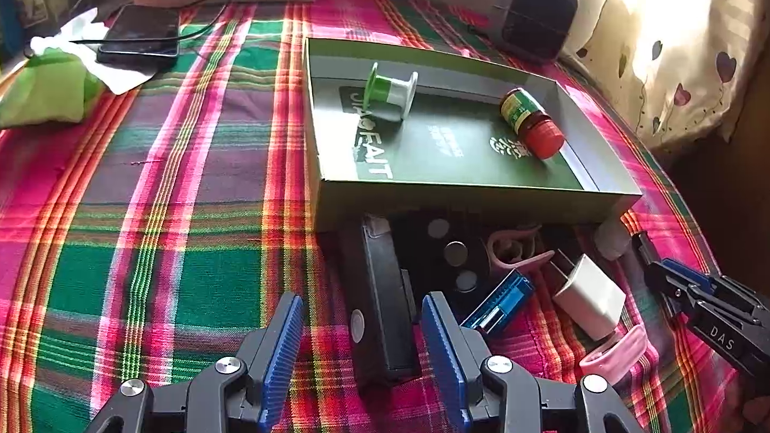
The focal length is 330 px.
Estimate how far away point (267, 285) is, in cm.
13.9
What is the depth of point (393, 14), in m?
0.395
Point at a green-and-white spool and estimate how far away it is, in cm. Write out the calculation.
Position in the image: (389, 90)
Endpoints: (366, 84), (413, 96)
Span in the image = sqrt((413 - 366)^2 + (96 - 84)^2) = 49 px
Physical span: about 3.1 cm
Depth = focal length * physical span / span in the image = 330 * 3.1 / 49 = 20.9 cm
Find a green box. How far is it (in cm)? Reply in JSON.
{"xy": [455, 154], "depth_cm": 21.5}
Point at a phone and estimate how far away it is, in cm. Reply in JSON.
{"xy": [134, 22], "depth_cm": 23.6}
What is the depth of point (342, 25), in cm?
33.2
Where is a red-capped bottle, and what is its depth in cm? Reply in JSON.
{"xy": [527, 117], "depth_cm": 22.7}
